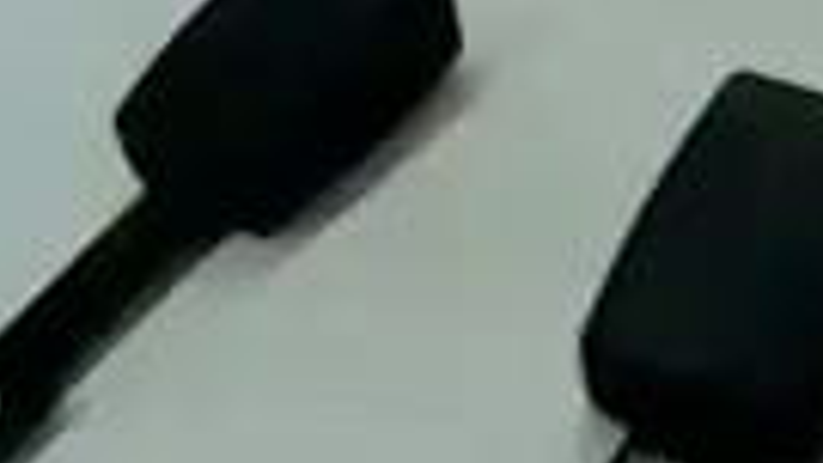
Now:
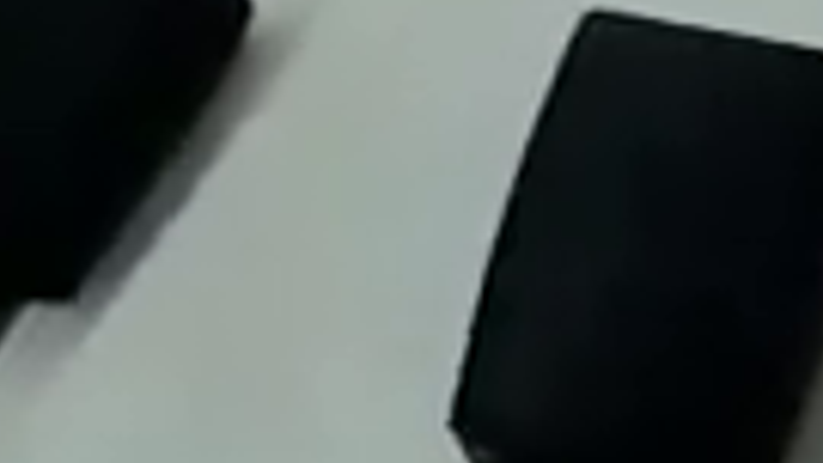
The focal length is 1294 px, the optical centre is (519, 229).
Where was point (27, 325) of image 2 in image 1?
[228, 250]
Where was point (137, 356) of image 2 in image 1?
[314, 294]
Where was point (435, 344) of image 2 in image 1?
[570, 311]
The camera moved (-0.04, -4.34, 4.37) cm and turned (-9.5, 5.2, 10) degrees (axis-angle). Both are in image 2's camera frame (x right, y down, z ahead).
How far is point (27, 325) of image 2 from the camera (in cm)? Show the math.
Same point in image 1: (228, 250)
Lens distortion: too large to triangulate
Depth ≈ 21.4 cm
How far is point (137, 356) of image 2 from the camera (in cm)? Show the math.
Same point in image 1: (314, 294)
Lens distortion: too large to triangulate
Depth ≈ 20.9 cm
